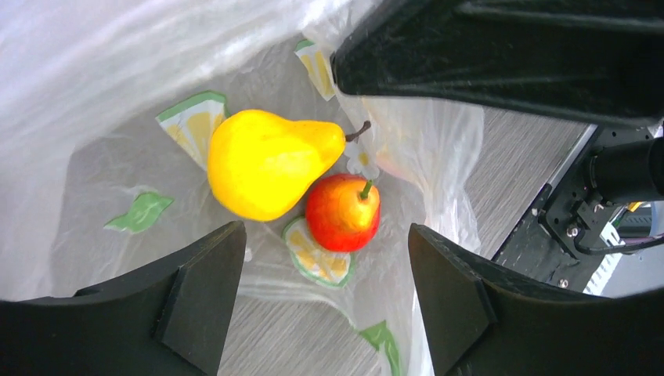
Prompt: To end up at the bag at [104, 68], should the yellow fruit at [272, 153] be nudged left or right?
Response: Left

Prompt: Determine if the bag at [104, 68] sits right or left of the orange blob in the picture.
Response: Left

Prompt: The yellow fruit at [272, 153] stays where it is. Does the bag at [104, 68] need to move up or down in the image to get there?
Response: Down

Prompt: If the orange blob were slid to the yellow fruit at [272, 153], which way would it move in the image, down or up?
Response: Up

Prompt: Does the yellow fruit at [272, 153] span more than 6.2 inches in width? Answer yes or no.
Response: No

